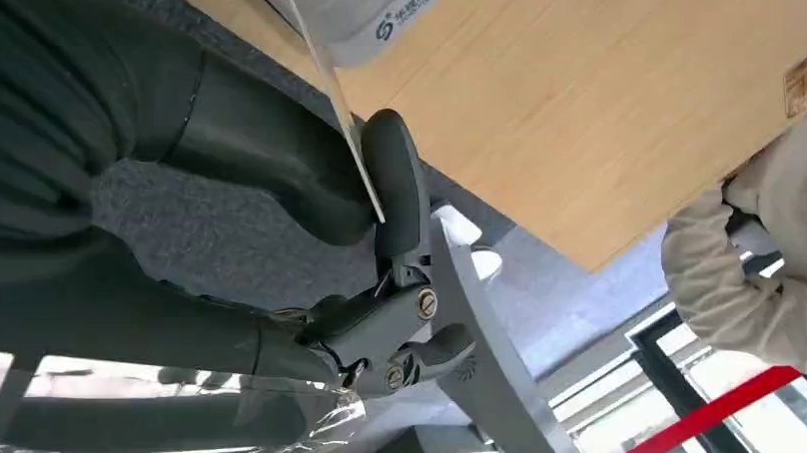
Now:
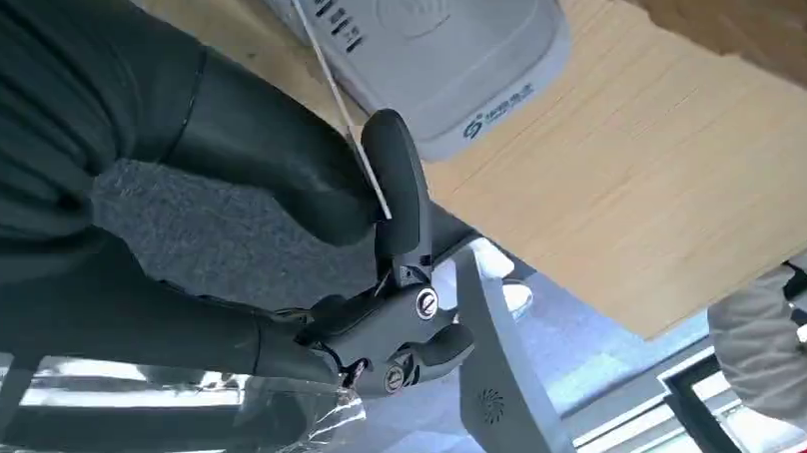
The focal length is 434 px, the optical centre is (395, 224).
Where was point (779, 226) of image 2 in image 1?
[701, 150]
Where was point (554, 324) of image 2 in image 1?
[524, 289]
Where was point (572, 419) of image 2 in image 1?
[547, 381]
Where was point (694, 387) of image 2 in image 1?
[659, 342]
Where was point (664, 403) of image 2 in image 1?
[632, 359]
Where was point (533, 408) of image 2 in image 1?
[504, 363]
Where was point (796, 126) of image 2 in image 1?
[702, 44]
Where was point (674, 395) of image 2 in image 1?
[641, 351]
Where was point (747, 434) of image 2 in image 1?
[707, 380]
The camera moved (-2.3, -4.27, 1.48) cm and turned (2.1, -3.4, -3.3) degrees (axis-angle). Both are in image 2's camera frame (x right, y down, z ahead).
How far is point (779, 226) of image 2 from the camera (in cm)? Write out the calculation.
Match in image 1: (701, 150)
Lens distortion: small
Corrected for the turn = (701, 150) rotated by (-2.1, 3.4, 3.3) degrees = (743, 182)
Shift in y = 182 − 226 = -44 px
Pixels from centre = 182 − 224 = -42 px
Depth = (focal length × move down − pixels from centre × move ahead) ÷ shift = (434 × (-4.27) − (-42) × 1.48) ÷ (-44) = (-1853.18 − (-62.16)) ÷ (-44) = -1791.02 ÷ (-44) = 40.7 cm
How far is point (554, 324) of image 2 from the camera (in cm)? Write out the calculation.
Match in image 1: (524, 289)
Lens distortion: small
Corrected for the turn = (524, 289) rotated by (-2.1, 3.4, 3.3) degrees = (549, 315)
Shift in y = 315 − 324 = -9 px, too small to triangulate
Depth ≈ 215.2 cm
